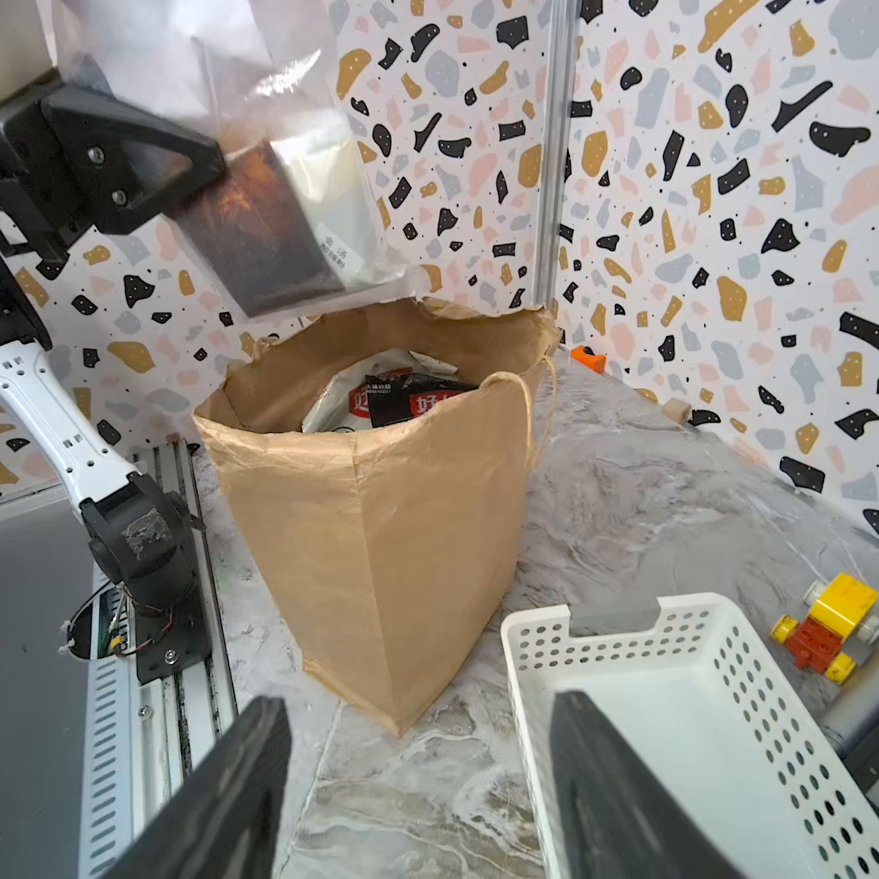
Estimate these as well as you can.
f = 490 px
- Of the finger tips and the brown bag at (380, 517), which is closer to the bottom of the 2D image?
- The finger tips.
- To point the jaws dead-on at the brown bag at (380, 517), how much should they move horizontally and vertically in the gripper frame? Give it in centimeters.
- Left 3 centimeters / down 10 centimeters.
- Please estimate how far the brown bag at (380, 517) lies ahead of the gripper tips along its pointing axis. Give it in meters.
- 0.21 meters.
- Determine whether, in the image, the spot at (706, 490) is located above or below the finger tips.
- Above.
